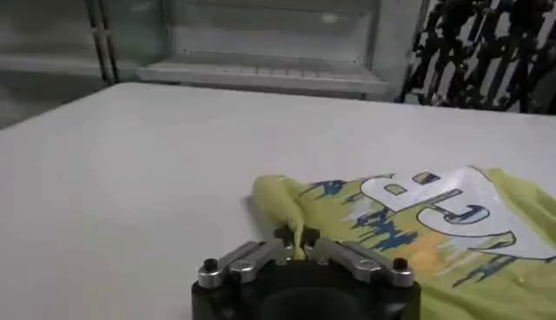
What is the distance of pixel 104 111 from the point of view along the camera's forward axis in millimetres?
467

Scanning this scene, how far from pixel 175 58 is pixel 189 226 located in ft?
3.807

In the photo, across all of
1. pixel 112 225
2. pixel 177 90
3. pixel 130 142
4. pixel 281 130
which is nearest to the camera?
pixel 112 225

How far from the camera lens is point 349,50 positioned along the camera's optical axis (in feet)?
4.317

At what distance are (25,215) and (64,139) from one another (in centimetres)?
16.1

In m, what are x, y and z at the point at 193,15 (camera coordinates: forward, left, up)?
(1.262, 0.379, 0.656)

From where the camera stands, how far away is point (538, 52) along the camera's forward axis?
1.263m

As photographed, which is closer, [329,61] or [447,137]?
[447,137]

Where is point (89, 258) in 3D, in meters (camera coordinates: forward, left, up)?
(0.210, 0.140, -0.070)

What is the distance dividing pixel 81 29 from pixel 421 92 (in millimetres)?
1444

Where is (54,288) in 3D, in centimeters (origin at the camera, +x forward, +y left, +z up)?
(18.7, 14.8, -8.2)

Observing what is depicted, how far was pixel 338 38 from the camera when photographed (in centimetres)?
129.5

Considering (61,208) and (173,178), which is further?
(173,178)

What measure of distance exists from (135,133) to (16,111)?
55.77 inches

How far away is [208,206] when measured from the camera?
0.893 feet

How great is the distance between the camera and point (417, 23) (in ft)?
2.777

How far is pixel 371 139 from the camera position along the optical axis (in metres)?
0.433

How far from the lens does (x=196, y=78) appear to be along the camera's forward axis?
1020mm

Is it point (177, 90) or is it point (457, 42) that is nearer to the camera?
point (177, 90)

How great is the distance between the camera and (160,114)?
47.0cm

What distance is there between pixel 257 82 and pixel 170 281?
900mm

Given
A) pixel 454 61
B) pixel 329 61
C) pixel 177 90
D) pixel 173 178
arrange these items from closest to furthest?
pixel 173 178 < pixel 177 90 < pixel 454 61 < pixel 329 61

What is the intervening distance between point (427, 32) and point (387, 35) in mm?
232
